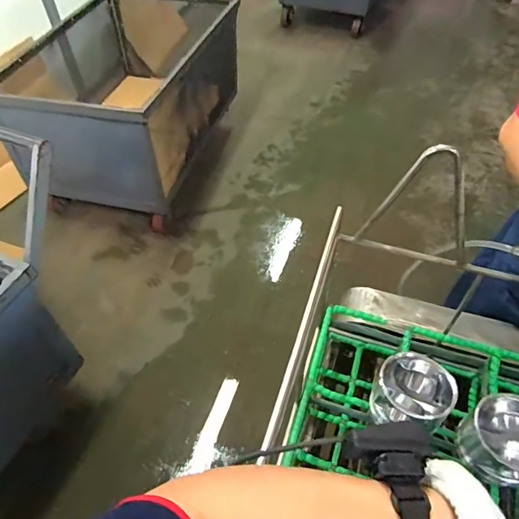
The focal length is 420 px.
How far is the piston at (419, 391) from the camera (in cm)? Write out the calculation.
Edge pixels: (370, 393), (458, 393)
Actual size ≈ 11.9 cm
Size in pixels = 458 − 370 = 88 px
Distance = focal length × actual size ÷ size in pixels = 420 × 11.9 ÷ 88 = 56.8 cm
